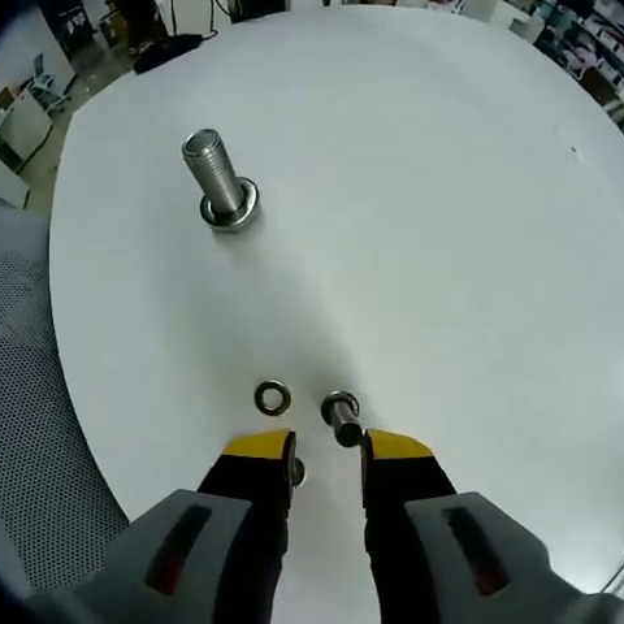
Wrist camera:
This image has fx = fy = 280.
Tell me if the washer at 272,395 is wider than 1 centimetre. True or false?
true

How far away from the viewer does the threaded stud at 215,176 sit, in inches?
approx. 4.6 inches

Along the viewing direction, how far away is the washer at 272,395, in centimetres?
approx. 14.4 centimetres

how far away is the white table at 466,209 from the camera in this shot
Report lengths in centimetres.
approx. 16.7 centimetres

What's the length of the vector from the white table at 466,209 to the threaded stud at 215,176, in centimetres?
approx. 16.7 centimetres

